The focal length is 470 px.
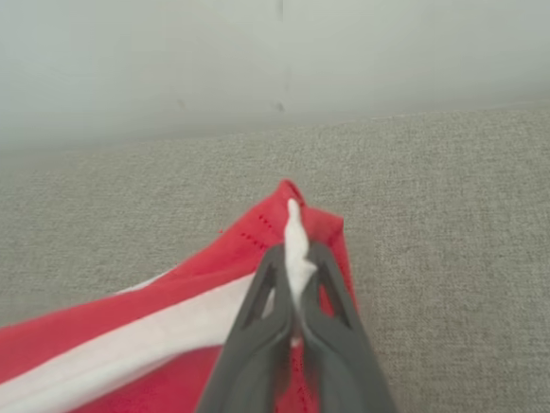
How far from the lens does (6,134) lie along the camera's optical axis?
473 millimetres

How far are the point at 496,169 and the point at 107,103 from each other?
34.2 cm

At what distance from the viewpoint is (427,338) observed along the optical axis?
0.148 meters

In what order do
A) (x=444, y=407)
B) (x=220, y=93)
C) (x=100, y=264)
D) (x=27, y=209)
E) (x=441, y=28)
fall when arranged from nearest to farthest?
1. (x=444, y=407)
2. (x=100, y=264)
3. (x=27, y=209)
4. (x=441, y=28)
5. (x=220, y=93)

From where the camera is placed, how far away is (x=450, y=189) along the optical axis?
0.619ft

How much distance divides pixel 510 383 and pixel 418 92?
275 mm

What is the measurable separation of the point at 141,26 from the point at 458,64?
0.768 ft

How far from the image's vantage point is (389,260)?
0.567 ft

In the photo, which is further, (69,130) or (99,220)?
(69,130)

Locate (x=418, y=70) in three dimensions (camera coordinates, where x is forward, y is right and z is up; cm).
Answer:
(34.8, 10.8, 10.1)

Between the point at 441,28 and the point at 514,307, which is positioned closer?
the point at 514,307

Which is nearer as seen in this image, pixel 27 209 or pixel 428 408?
pixel 428 408

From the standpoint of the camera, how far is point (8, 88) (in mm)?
429

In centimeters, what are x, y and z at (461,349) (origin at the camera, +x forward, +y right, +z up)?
(14.2, 6.0, -4.6)

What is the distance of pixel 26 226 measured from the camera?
0.258m

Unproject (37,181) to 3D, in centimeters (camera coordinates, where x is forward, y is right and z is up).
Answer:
(28.8, -14.0, 1.4)

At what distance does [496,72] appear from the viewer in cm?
33.8

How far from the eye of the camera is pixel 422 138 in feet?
0.710

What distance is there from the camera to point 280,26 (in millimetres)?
343

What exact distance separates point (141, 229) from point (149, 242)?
0.035ft

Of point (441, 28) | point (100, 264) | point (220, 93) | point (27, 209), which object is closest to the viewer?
point (100, 264)

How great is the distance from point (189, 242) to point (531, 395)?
5.86 inches

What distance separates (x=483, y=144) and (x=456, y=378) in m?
0.110
